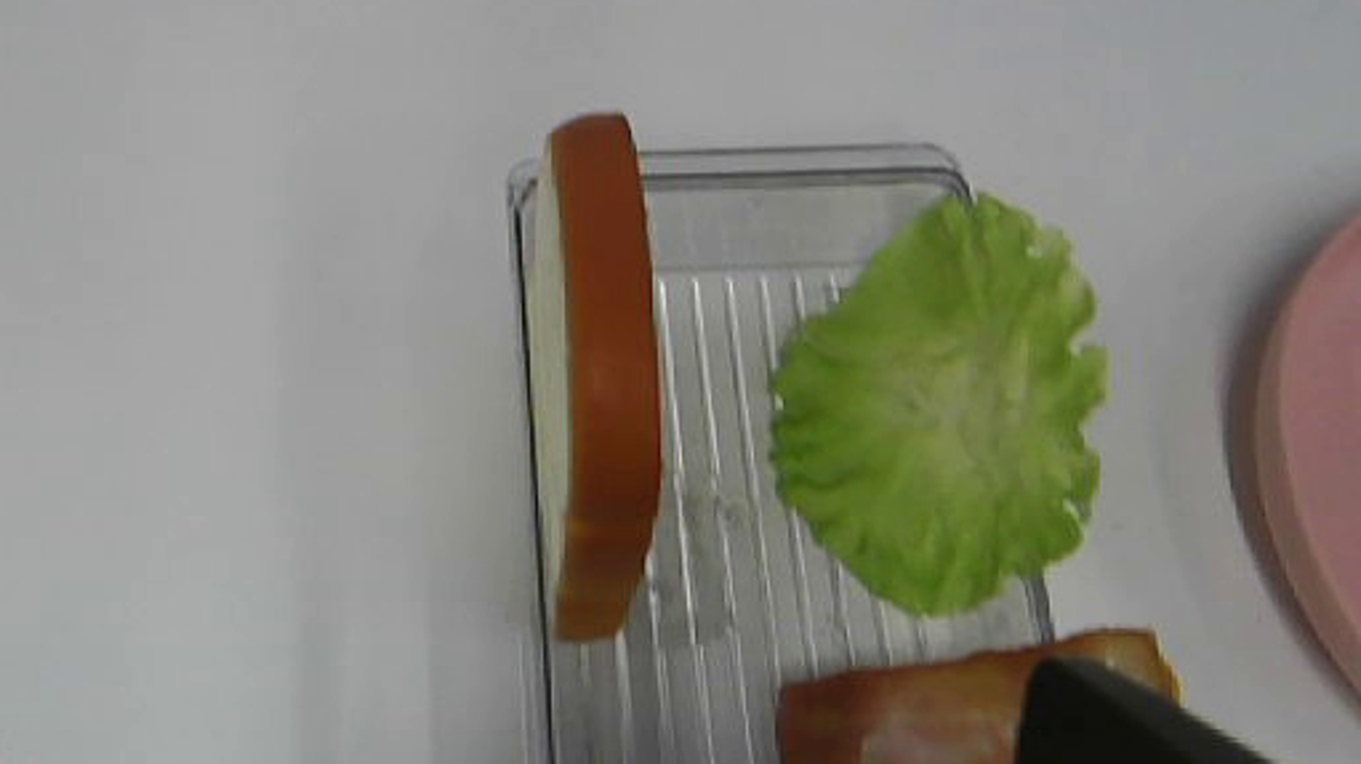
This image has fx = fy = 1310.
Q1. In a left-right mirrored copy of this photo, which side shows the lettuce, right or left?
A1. left

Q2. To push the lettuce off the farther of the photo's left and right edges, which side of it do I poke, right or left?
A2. right

